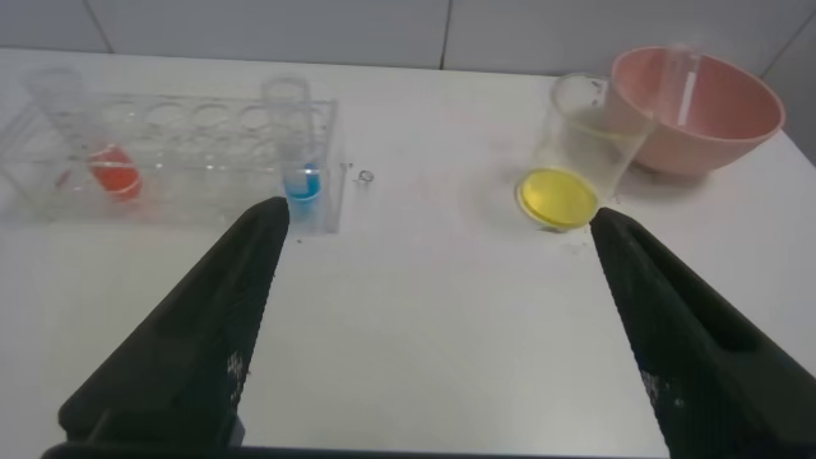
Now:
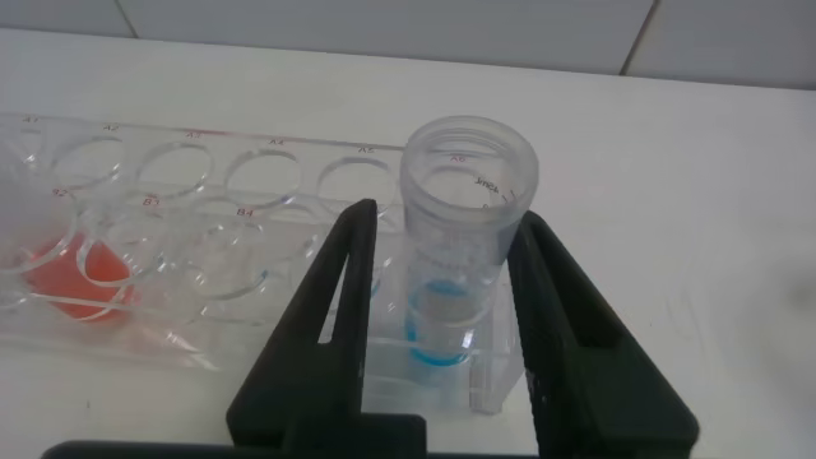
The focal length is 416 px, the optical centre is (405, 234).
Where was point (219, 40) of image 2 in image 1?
[172, 55]
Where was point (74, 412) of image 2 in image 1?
[110, 250]
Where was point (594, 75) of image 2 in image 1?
[423, 70]
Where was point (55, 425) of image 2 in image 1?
[100, 256]
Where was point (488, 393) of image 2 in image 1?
[334, 226]
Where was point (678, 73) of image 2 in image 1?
[473, 67]
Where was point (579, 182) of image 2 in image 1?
[400, 130]
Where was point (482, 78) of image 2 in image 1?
[351, 74]
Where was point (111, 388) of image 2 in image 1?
[129, 239]
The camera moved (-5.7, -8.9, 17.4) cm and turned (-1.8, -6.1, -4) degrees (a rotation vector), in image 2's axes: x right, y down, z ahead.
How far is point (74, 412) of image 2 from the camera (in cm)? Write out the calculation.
Same point in image 1: (110, 250)
Lens distortion: small
Corrected for the turn = (110, 250) rotated by (1.8, 6.1, 4) degrees = (172, 219)
Shift in y = 219 - 412 = -193 px
Pixels from centre = 219 - 234 = -15 px
Depth = (focal length * move down - pixels from centre * move ahead) / shift = (416 * (-8.9) - (-15) * 17.4) / (-193) = (-3702.4 - (-261)) / (-193) = -3441.4 / (-193) = 17.8 cm
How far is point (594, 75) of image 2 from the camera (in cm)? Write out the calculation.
Same point in image 1: (423, 70)
Lens distortion: small
Corrected for the turn = (423, 70) rotated by (1.8, 6.1, 4) degrees = (480, 56)
Shift in x = 480 - 594 = -114 px
Pixels from centre = 480 - 405 = 75 px
Depth = (focal length * move right - pixels from centre * move ahead) / shift = (416 * (-5.7) - 75 * 17.4) / (-114) = (-2371.2 - 1305) / (-114) = -3676.2 / (-114) = 32.2 cm
